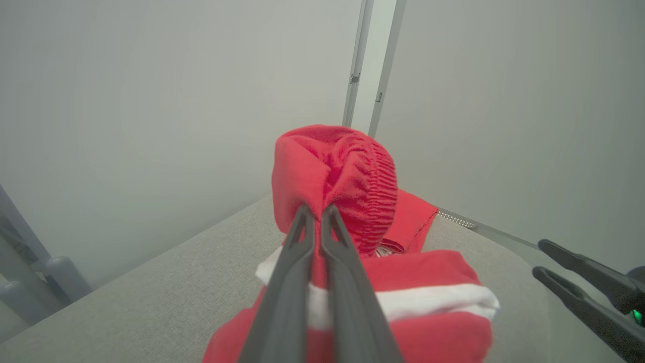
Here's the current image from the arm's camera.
Work out how far pixel (244, 133) is from the camera's viewpoint.
Answer: about 27.1 in
Estimate depth: pixel (231, 193).
Answer: about 29.4 in
Work out how far pixel (186, 99) is from the camera's viewpoint.
Answer: about 20.9 in
